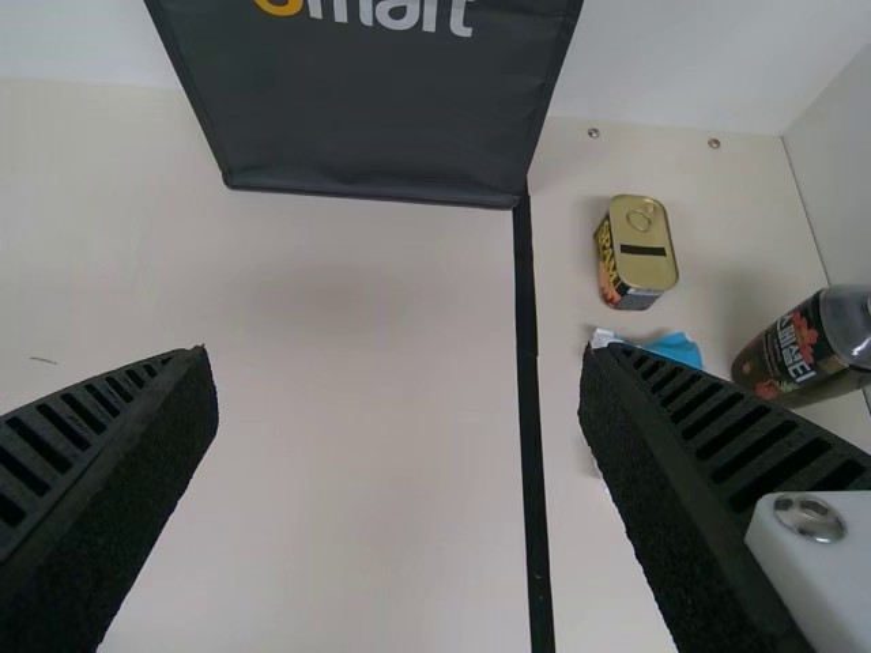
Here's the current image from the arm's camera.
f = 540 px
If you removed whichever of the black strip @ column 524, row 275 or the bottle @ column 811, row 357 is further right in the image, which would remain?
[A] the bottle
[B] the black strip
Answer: [B]
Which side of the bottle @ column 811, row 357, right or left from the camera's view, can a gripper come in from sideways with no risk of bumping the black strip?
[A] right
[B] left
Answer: [A]
